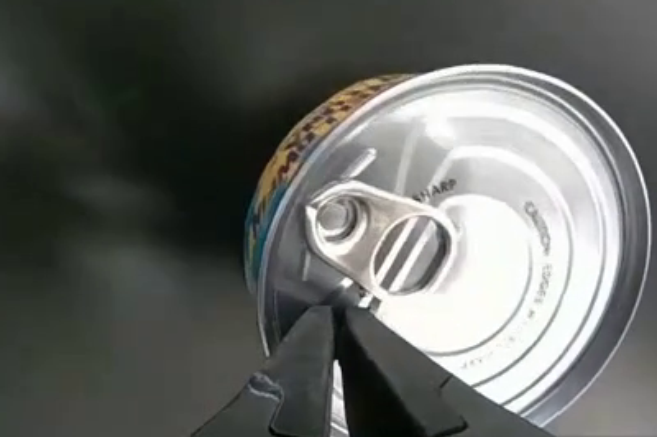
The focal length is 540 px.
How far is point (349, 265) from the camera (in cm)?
11.0
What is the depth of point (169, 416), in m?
0.14
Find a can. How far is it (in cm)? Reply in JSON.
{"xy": [450, 207], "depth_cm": 11.2}
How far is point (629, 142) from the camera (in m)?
0.14
